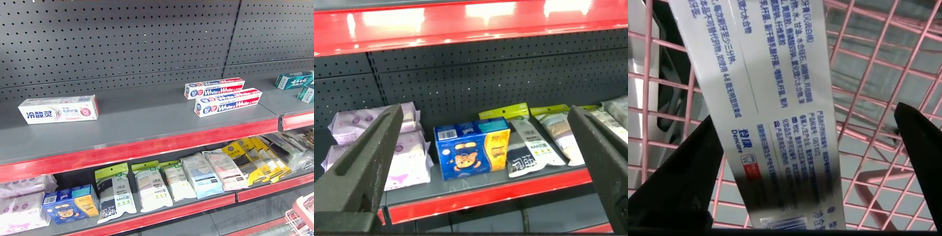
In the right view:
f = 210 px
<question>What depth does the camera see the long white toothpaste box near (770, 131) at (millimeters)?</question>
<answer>About 77 mm.</answer>
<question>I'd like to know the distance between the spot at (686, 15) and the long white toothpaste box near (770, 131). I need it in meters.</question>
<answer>About 0.044 m.</answer>
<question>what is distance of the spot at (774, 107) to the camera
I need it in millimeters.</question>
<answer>About 73 mm.</answer>
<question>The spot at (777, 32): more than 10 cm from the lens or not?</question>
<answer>No.</answer>
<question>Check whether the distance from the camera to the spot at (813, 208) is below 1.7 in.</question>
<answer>No.</answer>
